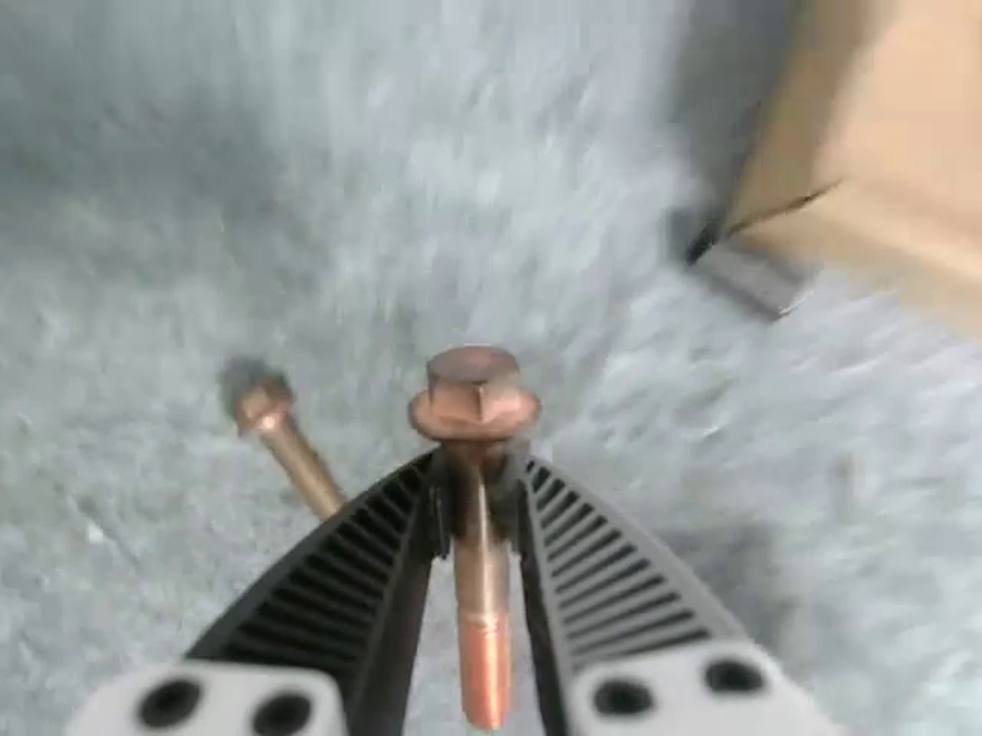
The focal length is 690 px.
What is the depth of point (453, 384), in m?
0.12
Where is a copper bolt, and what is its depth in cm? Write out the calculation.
Position in the image: (264, 405)
Edge pixels: (253, 387), (316, 514)
Size in pixels = sqrt((316 - 253)^2 + (514 - 387)^2) = 142 px
True size ≈ 4.2 cm
Distance from the camera = focal length * true size / size in pixels = 690 * 4.2 / 142 = 20.4 cm
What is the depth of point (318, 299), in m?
0.21
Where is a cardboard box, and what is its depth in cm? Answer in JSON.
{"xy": [875, 103], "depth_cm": 17.7}
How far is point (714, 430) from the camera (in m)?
0.23
